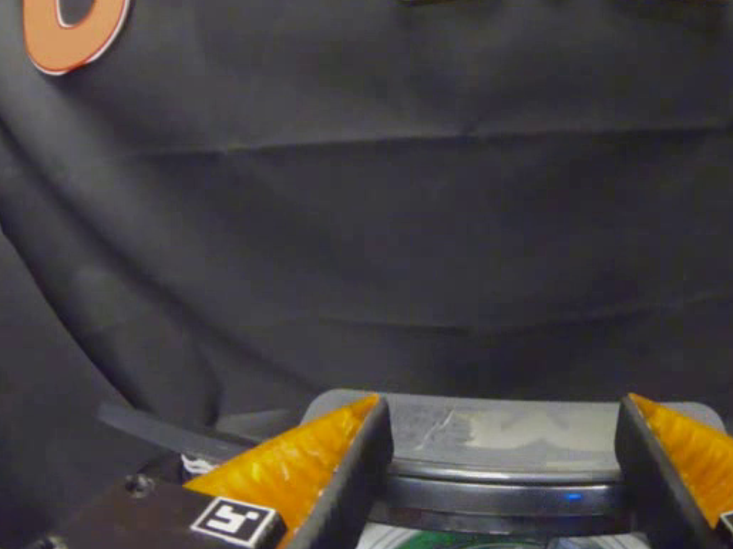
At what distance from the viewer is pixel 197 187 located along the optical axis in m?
0.509

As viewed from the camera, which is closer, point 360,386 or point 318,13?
point 318,13

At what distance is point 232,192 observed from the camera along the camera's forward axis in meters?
0.501

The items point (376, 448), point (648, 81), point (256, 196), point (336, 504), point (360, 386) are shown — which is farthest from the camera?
point (360, 386)

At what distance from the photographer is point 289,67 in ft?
1.269

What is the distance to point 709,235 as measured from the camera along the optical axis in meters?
0.393

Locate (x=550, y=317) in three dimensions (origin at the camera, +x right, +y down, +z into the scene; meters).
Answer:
(0.211, 0.062, 0.505)

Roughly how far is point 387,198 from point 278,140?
133 mm

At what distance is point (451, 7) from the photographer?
0.311 m

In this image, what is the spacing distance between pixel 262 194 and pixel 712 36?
484 millimetres

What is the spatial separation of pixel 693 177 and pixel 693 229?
0.242 ft

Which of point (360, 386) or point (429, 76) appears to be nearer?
point (429, 76)

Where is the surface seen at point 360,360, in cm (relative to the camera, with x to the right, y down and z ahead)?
(-1.2, 13.2, 61.1)

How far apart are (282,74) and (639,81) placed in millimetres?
330

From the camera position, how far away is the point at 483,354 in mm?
558

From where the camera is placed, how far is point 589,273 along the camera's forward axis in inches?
18.02

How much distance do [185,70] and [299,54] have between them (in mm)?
140

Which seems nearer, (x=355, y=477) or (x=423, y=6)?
(x=355, y=477)

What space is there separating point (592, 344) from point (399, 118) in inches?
15.02

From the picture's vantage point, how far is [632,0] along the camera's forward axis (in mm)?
262

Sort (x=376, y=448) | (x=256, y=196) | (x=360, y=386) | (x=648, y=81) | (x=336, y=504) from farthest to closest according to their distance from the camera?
(x=360, y=386) > (x=256, y=196) > (x=648, y=81) > (x=376, y=448) > (x=336, y=504)

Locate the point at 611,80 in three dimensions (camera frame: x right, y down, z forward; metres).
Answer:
(0.200, -0.192, 0.318)

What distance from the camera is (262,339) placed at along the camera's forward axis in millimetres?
646
